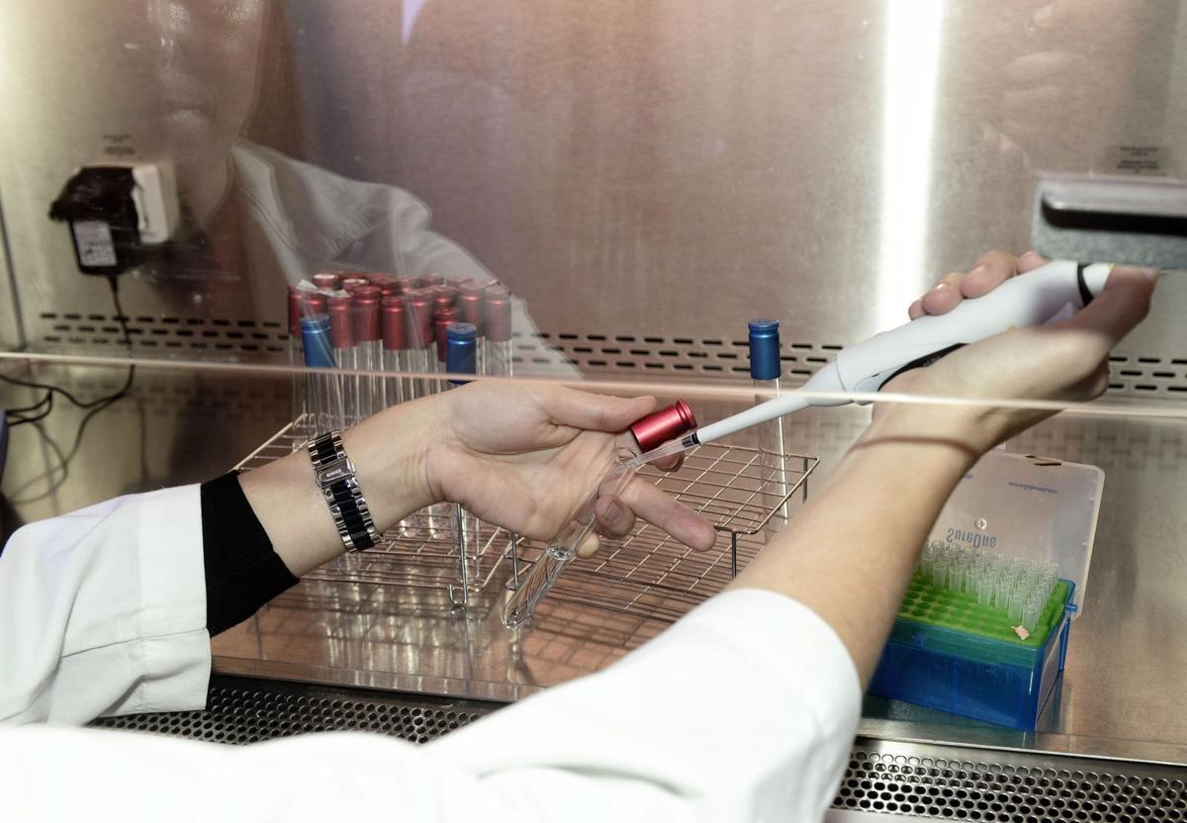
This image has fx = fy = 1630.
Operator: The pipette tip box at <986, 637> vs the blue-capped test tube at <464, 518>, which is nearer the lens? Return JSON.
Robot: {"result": "pipette tip box"}
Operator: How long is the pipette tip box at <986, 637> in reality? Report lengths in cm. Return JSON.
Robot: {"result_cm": 13.6}
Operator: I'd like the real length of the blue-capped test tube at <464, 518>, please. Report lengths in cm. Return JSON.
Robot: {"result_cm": 15.9}
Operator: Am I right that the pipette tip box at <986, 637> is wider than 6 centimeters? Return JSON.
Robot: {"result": true}
